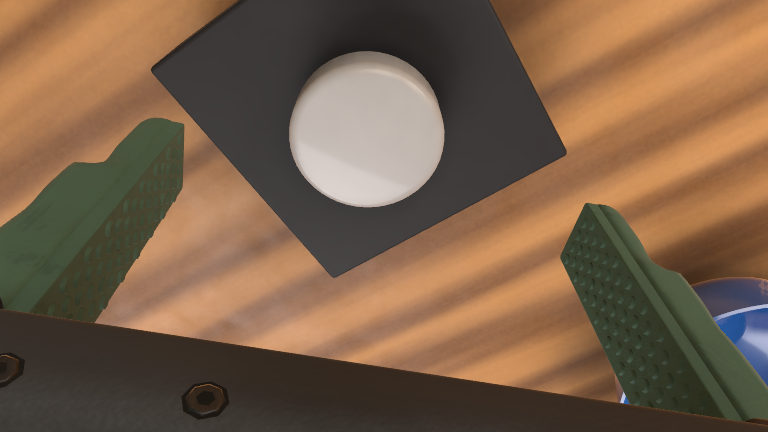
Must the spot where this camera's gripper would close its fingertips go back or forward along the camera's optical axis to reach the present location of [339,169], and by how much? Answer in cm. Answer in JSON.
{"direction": "forward", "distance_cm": 6.1}

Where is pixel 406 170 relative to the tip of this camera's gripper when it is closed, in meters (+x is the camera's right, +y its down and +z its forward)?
(0.008, -0.012, 0.061)

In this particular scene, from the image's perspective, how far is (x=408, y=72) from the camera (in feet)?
0.653

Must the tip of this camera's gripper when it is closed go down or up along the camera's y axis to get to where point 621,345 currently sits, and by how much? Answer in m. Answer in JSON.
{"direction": "down", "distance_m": 0.035}

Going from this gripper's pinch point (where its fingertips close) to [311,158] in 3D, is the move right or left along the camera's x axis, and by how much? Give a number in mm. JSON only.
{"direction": "left", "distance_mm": 29}

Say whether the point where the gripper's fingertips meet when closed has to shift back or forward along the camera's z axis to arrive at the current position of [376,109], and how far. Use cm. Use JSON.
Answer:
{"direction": "forward", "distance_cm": 4.8}

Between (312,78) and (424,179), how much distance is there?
0.190 ft

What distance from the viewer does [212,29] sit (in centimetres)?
21.4

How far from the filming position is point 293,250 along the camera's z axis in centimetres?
34.3

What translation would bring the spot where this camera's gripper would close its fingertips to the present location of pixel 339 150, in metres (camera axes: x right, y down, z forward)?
(-0.018, -0.019, 0.057)

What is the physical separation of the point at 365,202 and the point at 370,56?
0.057 metres

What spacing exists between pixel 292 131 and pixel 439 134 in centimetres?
5.6

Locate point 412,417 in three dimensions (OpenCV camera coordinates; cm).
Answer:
(0.3, 2.3, 6.1)

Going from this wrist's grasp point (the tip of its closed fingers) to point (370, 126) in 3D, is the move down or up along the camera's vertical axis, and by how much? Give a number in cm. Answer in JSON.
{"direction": "up", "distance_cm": 2.8}

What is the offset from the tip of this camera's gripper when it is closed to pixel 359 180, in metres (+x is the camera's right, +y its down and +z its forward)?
(-0.010, -0.008, 0.063)

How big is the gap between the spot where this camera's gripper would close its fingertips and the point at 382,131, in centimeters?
5.9

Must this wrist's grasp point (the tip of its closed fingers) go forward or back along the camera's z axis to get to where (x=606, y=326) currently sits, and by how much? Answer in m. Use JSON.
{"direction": "back", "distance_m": 0.022}

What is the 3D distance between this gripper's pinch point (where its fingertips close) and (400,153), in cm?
6.0

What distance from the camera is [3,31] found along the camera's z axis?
27.2 centimetres

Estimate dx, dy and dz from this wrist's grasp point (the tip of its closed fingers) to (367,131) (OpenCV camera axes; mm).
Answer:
(-7, -26, 53)
